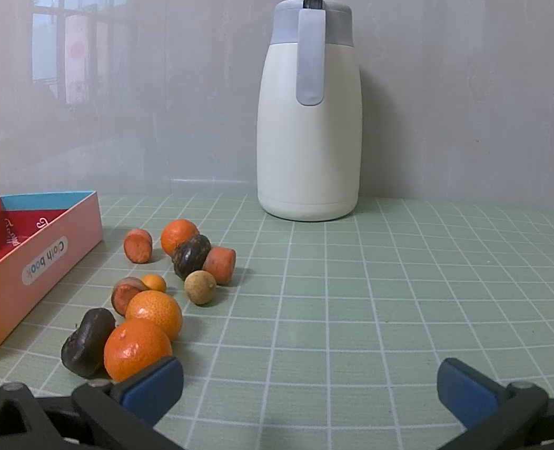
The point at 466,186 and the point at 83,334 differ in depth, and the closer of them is the point at 83,334.
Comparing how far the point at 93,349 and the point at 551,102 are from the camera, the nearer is the point at 93,349.
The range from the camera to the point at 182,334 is 268 mm.
